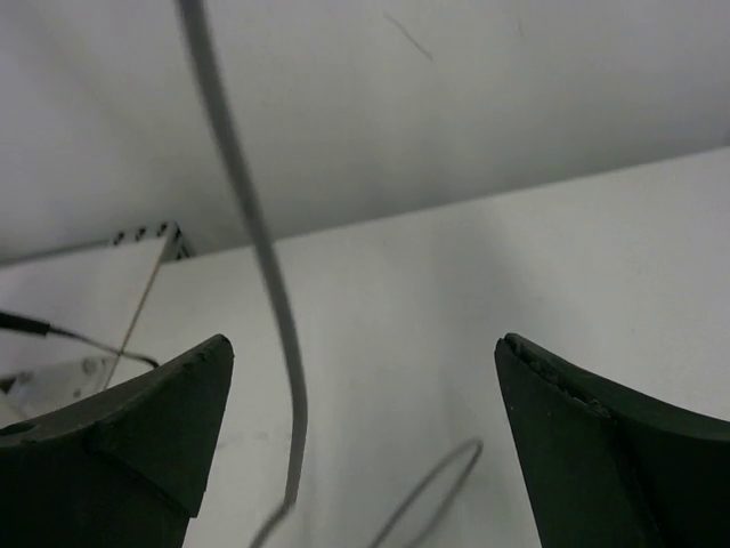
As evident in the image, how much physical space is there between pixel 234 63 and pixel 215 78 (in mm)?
29

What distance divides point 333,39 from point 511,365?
1.551ft

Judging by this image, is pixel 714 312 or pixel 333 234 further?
pixel 333 234

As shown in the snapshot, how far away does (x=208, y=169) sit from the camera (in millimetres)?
578

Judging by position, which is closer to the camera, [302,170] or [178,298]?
[178,298]

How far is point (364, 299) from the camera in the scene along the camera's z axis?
0.423 meters

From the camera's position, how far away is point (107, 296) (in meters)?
0.486

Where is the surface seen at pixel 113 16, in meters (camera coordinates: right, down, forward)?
(-0.271, -0.274, 0.467)

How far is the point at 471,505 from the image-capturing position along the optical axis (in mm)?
265

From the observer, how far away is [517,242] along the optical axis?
1.466 ft

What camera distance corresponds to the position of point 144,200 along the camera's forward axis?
597mm

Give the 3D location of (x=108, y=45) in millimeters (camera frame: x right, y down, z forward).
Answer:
(-284, -252, 482)

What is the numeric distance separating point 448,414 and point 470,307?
0.357ft

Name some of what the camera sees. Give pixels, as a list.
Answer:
- cable (275,285)

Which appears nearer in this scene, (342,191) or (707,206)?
(707,206)

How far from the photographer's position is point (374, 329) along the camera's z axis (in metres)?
0.390

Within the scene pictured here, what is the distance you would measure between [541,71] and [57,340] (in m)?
0.606

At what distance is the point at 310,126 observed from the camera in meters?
0.556
